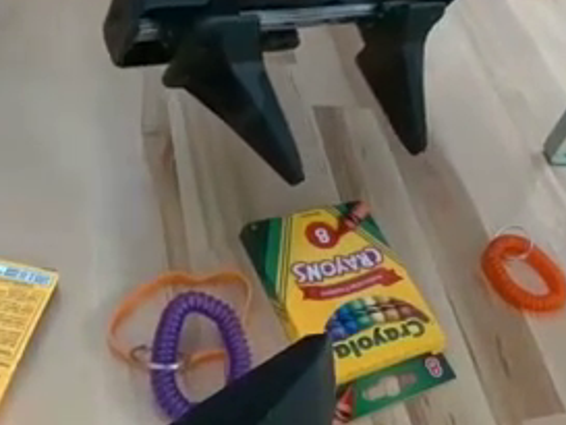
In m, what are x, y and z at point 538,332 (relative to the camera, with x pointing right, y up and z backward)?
(0.142, -0.068, -0.355)

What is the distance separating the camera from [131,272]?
338 mm

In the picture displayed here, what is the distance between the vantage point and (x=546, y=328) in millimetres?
357

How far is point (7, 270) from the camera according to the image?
1.033ft

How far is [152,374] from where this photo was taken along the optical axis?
29.4cm

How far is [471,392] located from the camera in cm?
32.3

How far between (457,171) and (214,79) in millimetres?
181

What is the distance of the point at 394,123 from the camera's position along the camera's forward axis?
0.364 m

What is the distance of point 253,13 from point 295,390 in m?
0.266

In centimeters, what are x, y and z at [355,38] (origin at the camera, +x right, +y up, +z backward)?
(5.5, 12.9, -50.2)

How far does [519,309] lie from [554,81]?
247 millimetres

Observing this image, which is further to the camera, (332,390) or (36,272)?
(36,272)

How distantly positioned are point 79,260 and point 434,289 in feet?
0.580

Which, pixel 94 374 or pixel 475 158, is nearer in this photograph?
pixel 94 374

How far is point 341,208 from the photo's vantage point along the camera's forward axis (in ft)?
1.233

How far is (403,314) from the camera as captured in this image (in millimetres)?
335

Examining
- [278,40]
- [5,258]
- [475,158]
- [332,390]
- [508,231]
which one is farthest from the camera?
[475,158]

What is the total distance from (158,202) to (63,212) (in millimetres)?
44

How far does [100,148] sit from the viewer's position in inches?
15.14

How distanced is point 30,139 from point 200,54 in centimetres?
12.0

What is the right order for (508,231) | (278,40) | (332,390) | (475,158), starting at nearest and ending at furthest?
1. (332,390)
2. (278,40)
3. (508,231)
4. (475,158)

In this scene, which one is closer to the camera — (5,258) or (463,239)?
(5,258)

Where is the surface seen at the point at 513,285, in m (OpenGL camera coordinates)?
(0.131, -0.041, -0.365)
